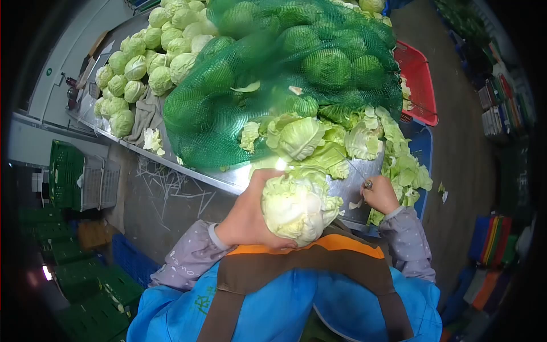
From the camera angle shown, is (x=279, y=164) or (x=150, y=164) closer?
(x=279, y=164)

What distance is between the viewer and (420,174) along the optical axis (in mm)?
660

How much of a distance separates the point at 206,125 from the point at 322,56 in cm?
36.5

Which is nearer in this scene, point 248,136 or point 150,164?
point 248,136

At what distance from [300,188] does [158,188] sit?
167.5 cm

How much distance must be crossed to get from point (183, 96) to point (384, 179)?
534 mm

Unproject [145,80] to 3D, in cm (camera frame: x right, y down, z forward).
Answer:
(-61.1, -40.9, 57.7)

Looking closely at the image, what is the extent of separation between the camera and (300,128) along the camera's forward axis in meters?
0.43

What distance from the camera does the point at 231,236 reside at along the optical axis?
236mm

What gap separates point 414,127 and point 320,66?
769mm

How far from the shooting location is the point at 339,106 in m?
0.47

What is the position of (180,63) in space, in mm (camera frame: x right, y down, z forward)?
(-319, -353, 453)

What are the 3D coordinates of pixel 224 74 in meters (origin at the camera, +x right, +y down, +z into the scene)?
(-0.151, -0.278, 0.458)

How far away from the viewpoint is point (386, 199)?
1.018 ft

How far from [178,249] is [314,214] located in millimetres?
215

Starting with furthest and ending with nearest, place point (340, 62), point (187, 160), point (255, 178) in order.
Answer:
1. point (187, 160)
2. point (340, 62)
3. point (255, 178)

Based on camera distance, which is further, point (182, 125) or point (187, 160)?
point (187, 160)

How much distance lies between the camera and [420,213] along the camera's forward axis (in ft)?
2.10

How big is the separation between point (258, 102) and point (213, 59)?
0.692 feet

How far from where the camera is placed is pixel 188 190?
4.588 ft

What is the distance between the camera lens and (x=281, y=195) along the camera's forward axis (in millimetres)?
237

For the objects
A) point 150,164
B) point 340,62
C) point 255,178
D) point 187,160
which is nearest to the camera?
point 255,178

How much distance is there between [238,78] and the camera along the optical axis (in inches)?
19.14
